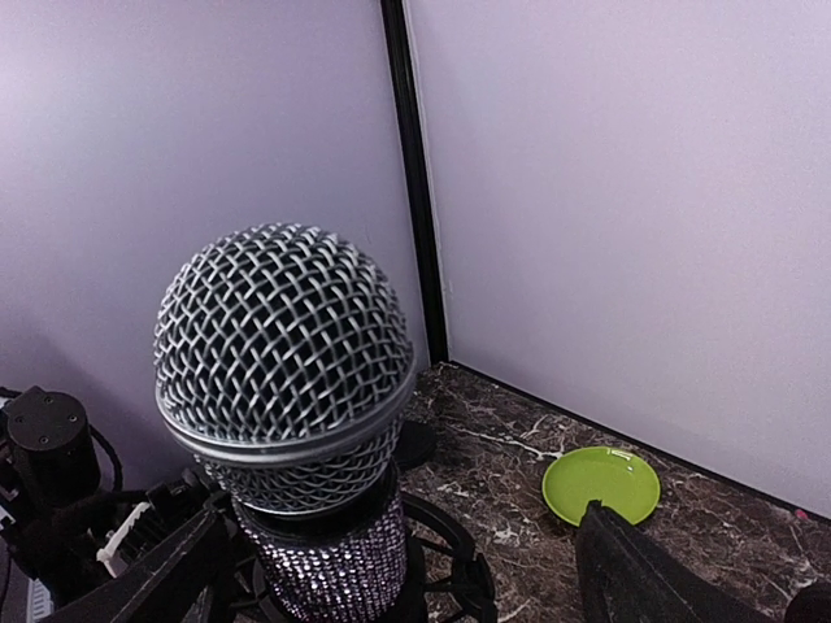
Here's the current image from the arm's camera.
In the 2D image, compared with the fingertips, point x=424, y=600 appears lower.
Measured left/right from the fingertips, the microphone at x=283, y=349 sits 20 mm left.
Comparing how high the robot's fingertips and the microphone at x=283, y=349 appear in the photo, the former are lower.
